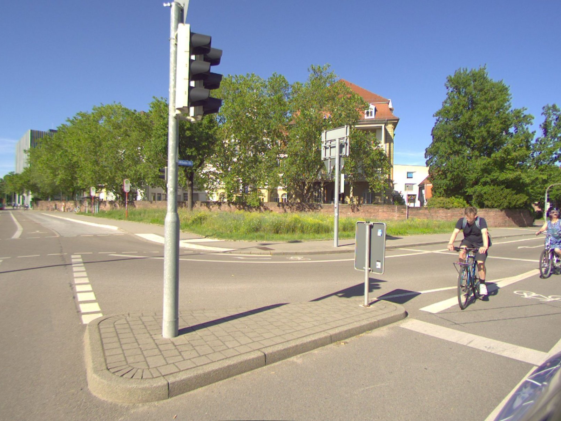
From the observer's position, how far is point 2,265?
8.10 metres

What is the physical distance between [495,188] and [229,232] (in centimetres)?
4144

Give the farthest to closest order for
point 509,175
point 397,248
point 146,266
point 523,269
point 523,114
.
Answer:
1. point 523,114
2. point 509,175
3. point 397,248
4. point 523,269
5. point 146,266

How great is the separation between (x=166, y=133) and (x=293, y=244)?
1732 cm

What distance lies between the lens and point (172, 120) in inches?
143

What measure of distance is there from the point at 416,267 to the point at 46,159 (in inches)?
2474

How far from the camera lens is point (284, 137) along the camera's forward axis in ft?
158

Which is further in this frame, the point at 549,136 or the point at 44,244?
the point at 549,136

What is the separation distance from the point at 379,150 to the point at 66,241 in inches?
1581

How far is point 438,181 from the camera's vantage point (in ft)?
244

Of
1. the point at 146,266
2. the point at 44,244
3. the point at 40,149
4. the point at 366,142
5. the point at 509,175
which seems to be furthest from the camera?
the point at 40,149

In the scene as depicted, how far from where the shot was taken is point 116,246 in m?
12.2

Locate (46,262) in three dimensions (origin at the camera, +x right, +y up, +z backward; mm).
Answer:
(-6004, -1288, -8554)

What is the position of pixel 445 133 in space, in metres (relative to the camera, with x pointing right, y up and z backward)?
(26.60, 12.06, -58.33)

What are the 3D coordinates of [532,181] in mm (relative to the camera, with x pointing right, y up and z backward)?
(30920, 3473, -45014)

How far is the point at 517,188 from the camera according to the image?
45389 mm

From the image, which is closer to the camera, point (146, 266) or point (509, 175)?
point (146, 266)

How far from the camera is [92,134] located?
51839mm

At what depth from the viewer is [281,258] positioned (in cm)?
1153

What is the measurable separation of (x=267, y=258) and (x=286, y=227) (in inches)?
276

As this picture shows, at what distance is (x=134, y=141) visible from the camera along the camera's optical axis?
1964 inches

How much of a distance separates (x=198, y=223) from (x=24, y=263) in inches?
500

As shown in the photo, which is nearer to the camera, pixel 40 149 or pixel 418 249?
pixel 418 249
